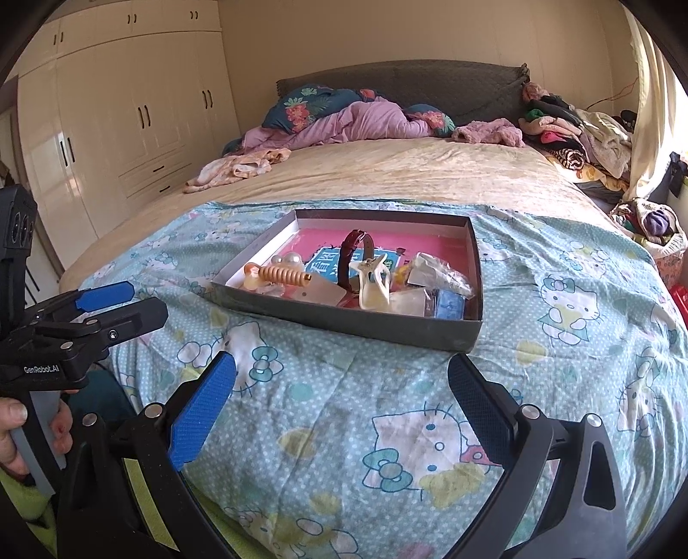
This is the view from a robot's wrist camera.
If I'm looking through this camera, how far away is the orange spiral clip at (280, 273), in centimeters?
Depth: 29.3 cm.

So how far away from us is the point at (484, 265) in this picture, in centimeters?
I'd estimate 31.8 cm.

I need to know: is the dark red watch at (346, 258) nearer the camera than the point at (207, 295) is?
Yes

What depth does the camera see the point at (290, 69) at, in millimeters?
It's roughly 1938 mm from the lens.

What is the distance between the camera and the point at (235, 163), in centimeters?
I'd estimate 107.9 cm.

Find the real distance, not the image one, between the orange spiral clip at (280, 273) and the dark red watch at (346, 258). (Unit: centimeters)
Just about 7.9 cm.

